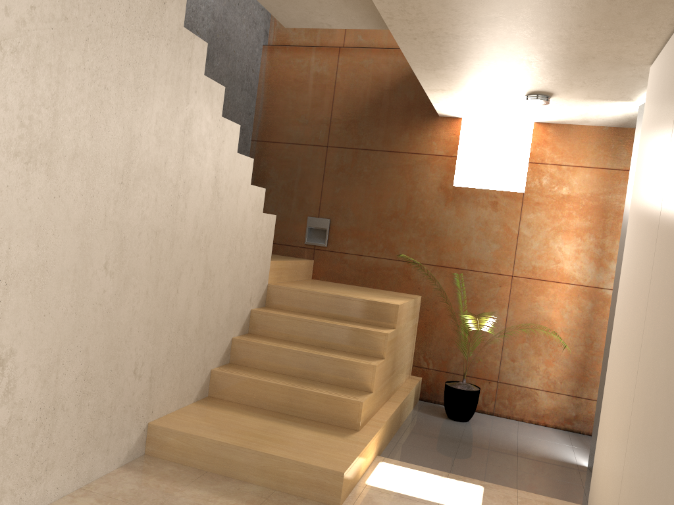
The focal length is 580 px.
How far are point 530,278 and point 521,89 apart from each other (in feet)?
5.43

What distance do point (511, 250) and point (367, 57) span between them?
2183 mm

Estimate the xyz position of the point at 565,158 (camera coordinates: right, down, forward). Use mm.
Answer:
(1900, -785, 4848)

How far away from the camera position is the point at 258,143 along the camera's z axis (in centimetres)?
569

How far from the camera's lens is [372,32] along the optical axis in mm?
5455

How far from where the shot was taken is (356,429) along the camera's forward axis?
3.56m

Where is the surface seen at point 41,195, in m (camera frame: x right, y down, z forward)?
(-1.18, -0.23, 2.33)

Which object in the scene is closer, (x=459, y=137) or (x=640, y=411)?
(x=640, y=411)

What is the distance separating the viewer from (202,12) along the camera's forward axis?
4.63 metres

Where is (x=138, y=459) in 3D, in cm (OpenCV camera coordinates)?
(-108, 113, 318)

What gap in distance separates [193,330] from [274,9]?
219cm

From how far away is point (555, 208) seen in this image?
16.0 ft

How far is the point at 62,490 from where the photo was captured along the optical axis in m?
2.67

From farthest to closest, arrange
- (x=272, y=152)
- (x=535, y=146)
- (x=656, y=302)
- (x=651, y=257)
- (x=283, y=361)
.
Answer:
(x=272, y=152), (x=535, y=146), (x=283, y=361), (x=651, y=257), (x=656, y=302)

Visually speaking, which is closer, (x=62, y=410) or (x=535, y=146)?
(x=62, y=410)

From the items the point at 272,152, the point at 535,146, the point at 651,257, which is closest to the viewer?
the point at 651,257

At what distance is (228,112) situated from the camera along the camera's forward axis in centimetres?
523

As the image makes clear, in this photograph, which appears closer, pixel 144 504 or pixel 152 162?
pixel 144 504

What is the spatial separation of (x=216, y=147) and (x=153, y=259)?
860mm

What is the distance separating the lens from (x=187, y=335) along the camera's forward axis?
3529 mm

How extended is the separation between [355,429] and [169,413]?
3.67ft

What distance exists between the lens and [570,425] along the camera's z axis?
482 centimetres

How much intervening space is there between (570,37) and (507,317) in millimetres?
2602
